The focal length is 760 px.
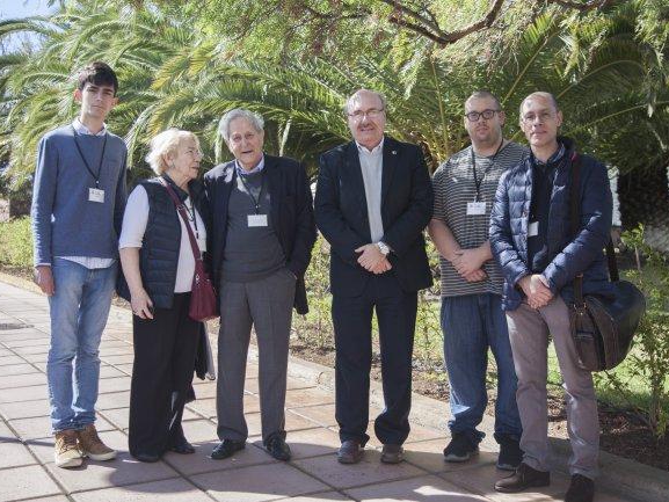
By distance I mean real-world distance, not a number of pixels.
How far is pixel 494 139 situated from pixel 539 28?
3381mm

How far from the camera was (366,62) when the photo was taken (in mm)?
8761

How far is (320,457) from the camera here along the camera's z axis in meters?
4.51

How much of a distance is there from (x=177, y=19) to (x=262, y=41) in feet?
3.17

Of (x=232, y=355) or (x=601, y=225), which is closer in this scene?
(x=601, y=225)

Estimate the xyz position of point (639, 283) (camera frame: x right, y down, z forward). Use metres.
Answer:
(1.89, 0.20, 4.76)

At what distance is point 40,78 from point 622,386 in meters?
14.9

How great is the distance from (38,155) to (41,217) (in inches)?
15.4

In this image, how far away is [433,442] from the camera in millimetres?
4833

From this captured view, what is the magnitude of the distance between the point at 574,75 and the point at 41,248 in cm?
660

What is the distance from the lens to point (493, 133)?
4.40 m

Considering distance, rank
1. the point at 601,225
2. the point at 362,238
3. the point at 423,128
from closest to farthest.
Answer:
1. the point at 601,225
2. the point at 362,238
3. the point at 423,128

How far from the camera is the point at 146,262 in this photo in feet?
14.3

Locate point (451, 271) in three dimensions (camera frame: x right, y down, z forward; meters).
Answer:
(0.69, 0.12, 4.52)

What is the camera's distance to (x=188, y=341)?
4.55m

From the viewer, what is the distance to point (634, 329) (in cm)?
370

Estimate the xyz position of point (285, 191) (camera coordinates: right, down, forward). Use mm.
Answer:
(-290, -353, 4553)

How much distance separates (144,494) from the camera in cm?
386

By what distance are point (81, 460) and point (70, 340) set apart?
0.67m

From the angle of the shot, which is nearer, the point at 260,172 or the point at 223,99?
the point at 260,172

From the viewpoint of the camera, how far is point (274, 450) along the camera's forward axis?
447 cm

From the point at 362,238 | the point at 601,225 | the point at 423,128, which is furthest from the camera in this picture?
the point at 423,128

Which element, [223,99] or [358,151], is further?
[223,99]
